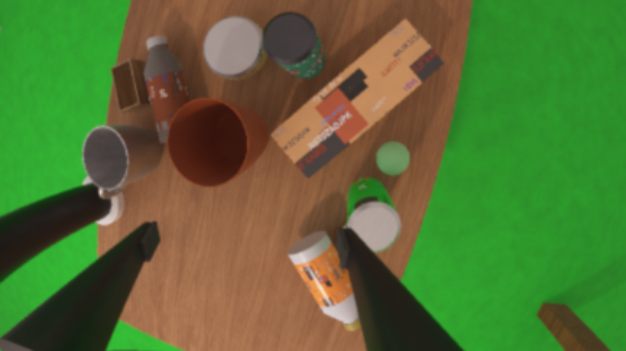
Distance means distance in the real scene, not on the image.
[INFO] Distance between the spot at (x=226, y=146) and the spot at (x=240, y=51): 5 inches
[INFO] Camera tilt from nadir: 12°
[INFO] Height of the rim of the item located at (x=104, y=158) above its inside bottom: 3 inches
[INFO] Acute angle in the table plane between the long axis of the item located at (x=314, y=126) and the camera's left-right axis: 40°
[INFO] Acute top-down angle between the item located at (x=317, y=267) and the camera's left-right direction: 61°
